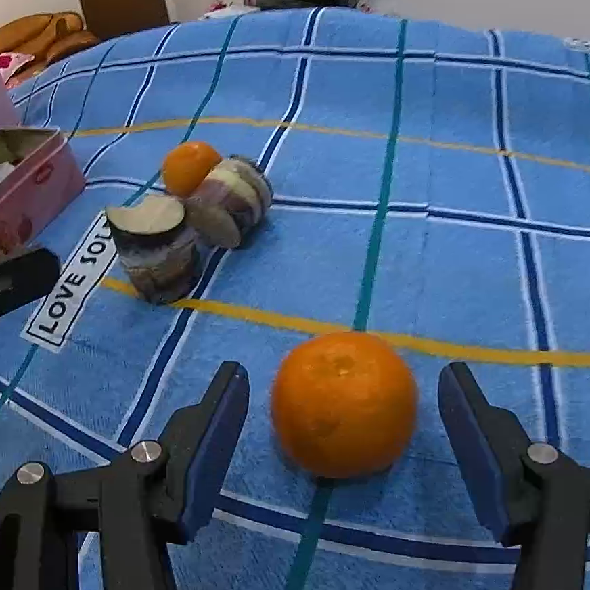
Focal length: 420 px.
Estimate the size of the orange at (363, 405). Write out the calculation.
True size ≈ 4.4 cm
Opposite edges: (270, 405), (416, 405)
Size in the image = 416 − 270 = 146 px
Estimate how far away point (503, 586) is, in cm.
9.2
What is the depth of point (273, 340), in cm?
16.6
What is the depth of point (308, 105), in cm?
29.9
